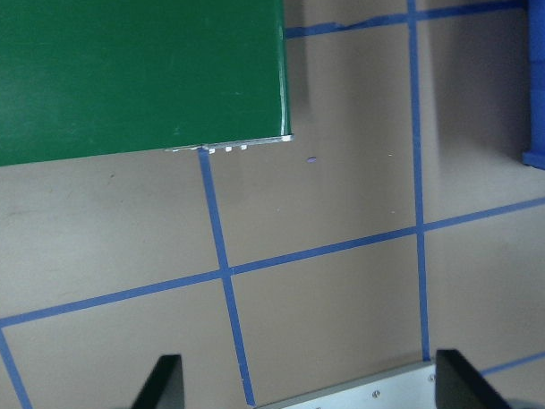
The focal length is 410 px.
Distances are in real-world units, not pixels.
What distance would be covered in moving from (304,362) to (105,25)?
427mm

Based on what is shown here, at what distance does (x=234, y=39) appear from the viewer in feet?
1.119

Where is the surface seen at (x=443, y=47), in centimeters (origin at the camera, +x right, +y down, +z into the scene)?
(18.6, -17.0, 44.6)

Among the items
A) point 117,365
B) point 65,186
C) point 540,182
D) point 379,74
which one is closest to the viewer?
point 65,186

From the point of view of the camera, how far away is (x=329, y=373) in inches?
20.98

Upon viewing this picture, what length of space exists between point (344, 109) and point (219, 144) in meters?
0.159

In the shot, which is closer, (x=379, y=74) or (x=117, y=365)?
(x=379, y=74)

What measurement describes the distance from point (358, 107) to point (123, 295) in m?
0.327

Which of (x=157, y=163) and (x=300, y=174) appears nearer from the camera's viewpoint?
(x=157, y=163)

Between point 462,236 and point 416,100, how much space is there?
0.603 ft

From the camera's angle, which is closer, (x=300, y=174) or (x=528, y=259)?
(x=300, y=174)

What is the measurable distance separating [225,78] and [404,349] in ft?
1.369

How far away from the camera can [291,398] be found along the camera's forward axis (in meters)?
0.531

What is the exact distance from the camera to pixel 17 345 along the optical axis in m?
0.444

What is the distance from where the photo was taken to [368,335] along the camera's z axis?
0.528 meters

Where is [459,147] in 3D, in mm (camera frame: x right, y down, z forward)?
(219, -67, 481)

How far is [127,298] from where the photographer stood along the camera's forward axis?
453 mm

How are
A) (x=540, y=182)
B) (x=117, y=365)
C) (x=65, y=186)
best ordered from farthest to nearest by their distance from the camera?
(x=540, y=182) > (x=117, y=365) > (x=65, y=186)

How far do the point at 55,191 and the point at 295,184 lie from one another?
24.3cm

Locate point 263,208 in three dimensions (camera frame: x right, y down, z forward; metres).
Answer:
(-0.010, 0.004, 0.455)

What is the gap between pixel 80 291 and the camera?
441 millimetres

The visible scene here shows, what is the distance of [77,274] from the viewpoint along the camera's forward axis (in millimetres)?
436

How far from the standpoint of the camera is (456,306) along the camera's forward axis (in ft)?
1.780
